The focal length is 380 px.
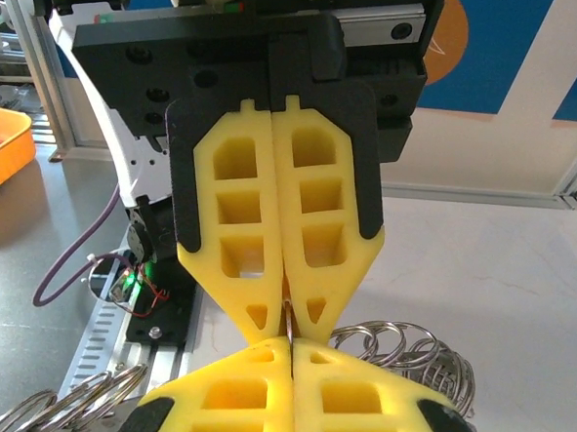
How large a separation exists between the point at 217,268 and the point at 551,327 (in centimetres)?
58.3

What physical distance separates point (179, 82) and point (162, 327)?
40.0cm

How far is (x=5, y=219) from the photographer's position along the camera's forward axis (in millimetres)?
560

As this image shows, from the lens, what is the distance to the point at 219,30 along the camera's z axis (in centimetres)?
9.7

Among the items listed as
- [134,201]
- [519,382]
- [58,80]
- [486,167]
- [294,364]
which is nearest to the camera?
[294,364]

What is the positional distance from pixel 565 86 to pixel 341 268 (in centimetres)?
78.8

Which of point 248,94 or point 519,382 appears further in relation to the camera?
point 519,382

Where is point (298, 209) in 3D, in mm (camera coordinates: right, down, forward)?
(2, -2, 92)

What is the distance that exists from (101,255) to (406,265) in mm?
435

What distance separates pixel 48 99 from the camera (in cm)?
64.5

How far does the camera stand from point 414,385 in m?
0.069

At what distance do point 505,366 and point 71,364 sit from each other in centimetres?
50.6

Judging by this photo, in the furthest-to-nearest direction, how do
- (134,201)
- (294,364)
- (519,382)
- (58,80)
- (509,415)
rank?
1. (58,80)
2. (519,382)
3. (509,415)
4. (134,201)
5. (294,364)

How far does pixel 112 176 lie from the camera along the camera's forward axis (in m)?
0.660

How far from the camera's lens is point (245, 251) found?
0.314 ft

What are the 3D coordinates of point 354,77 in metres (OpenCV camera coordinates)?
(0.021, -0.045, 0.123)

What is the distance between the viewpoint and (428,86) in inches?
26.23

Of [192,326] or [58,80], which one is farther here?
[58,80]

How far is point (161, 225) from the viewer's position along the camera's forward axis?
1.325 feet

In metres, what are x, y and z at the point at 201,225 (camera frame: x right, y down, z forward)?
(-0.021, 0.002, 0.091)

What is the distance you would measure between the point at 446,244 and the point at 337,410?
0.597 metres

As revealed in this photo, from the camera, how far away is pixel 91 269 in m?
0.510

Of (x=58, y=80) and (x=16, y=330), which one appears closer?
(x=16, y=330)
